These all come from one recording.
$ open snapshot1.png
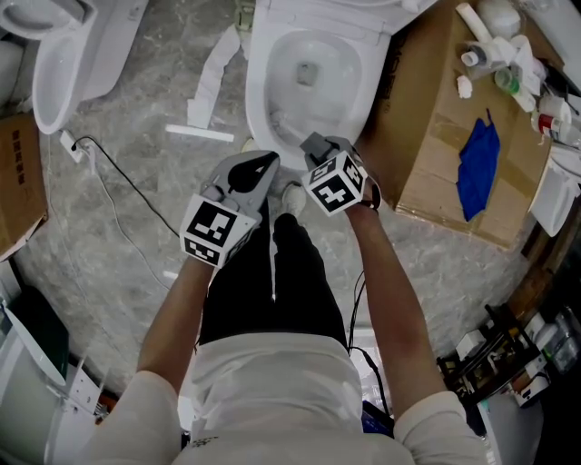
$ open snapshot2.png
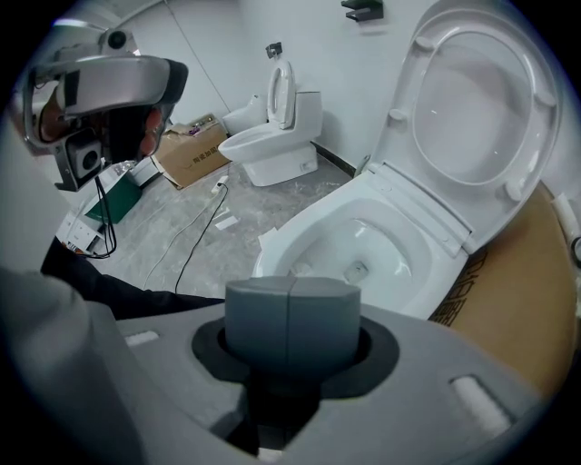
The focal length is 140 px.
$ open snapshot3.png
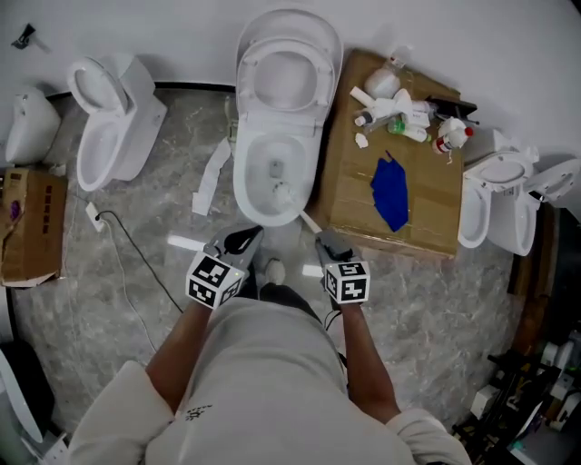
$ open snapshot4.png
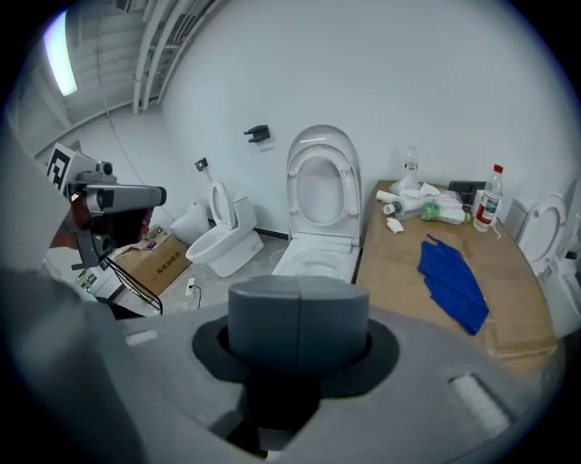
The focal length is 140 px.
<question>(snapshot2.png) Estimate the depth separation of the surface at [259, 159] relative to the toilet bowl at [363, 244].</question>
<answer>47.8 cm</answer>
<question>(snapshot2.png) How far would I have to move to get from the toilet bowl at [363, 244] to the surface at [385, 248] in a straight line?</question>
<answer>7.5 cm</answer>
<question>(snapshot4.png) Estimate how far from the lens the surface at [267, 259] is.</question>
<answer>138.4 cm</answer>
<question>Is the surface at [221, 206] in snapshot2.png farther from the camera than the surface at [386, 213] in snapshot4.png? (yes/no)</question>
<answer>yes</answer>
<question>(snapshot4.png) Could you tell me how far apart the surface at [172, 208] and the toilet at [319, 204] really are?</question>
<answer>304.2 cm</answer>
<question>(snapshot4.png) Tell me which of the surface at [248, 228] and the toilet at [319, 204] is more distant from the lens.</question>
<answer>the surface at [248, 228]</answer>
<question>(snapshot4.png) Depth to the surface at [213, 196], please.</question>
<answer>123.0 cm</answer>
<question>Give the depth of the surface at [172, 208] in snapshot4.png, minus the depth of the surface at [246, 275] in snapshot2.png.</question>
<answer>155.9 cm</answer>
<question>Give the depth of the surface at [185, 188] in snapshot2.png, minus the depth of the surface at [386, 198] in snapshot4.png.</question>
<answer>94.9 cm</answer>
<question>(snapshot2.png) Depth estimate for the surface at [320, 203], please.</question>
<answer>34.7 cm</answer>
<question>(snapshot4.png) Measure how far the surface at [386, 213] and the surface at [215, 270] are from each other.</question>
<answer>145.5 cm</answer>
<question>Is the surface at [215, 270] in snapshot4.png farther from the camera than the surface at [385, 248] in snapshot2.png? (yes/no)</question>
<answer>yes</answer>
